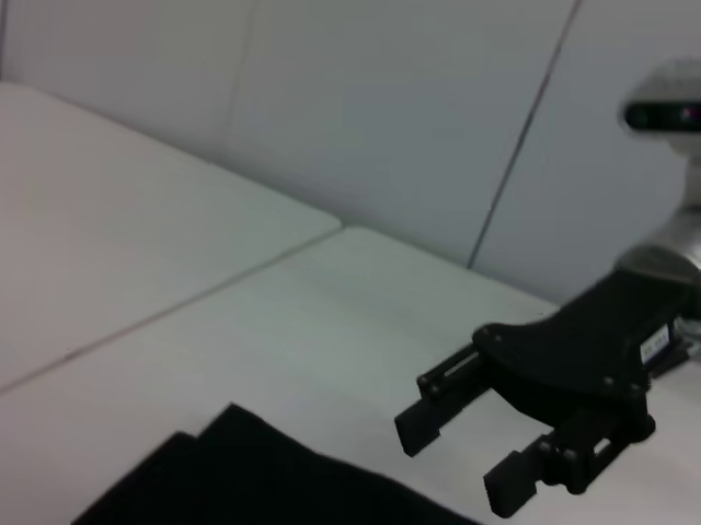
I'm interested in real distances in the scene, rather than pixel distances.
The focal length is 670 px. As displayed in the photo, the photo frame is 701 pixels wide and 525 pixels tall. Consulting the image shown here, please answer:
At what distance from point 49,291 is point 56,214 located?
151 millimetres

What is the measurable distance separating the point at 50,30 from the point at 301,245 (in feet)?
1.718

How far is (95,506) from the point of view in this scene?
0.338 meters

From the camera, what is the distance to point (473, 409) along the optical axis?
1.703ft

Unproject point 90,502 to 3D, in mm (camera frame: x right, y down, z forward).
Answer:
(-127, 120, 340)

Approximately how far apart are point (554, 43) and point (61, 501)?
634mm

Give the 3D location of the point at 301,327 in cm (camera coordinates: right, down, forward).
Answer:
(-3.5, 5.2, 56.3)

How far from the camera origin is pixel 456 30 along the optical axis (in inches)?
29.41

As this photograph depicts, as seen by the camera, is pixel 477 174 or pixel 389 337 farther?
pixel 477 174

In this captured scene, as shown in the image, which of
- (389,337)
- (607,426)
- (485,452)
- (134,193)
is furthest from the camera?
(134,193)

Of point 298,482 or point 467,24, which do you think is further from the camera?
point 467,24

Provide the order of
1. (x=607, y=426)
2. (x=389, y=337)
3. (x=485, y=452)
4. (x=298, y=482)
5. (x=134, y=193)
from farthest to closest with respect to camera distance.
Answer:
(x=134, y=193) > (x=389, y=337) > (x=485, y=452) > (x=298, y=482) > (x=607, y=426)

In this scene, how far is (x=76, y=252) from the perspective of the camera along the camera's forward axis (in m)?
0.576

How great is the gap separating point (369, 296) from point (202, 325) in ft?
0.631

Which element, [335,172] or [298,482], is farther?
[335,172]

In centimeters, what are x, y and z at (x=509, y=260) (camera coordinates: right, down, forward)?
(20.1, -0.6, 80.5)

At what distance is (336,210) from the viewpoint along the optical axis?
2.859ft

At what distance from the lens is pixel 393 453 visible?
1.450 feet

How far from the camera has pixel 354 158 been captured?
840 mm

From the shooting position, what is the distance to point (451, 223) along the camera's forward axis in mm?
819

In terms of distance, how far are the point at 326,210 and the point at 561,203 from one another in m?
0.292

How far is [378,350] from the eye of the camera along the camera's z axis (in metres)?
0.563

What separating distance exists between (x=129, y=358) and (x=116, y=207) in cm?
27.4
